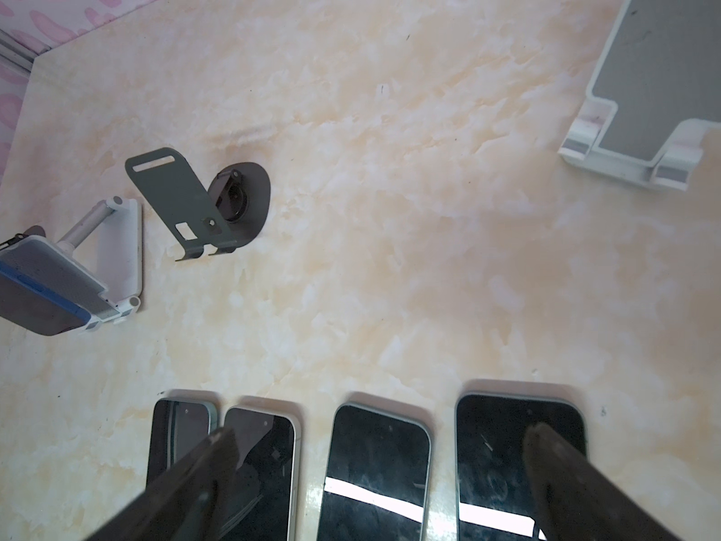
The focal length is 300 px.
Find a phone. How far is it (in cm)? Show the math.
Position in the image: (373, 504)
Edge pixels: (326, 470), (426, 482)
Size in pixels = sqrt((426 - 326)^2 + (482 - 470)^2) = 101 px
Physical size ≈ 7.0 cm
Depth = focal length * physical size / size in pixels = 300 * 7.0 / 101 = 20.8 cm
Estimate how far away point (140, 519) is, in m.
0.061
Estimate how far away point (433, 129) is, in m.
0.241
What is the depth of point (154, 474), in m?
0.270
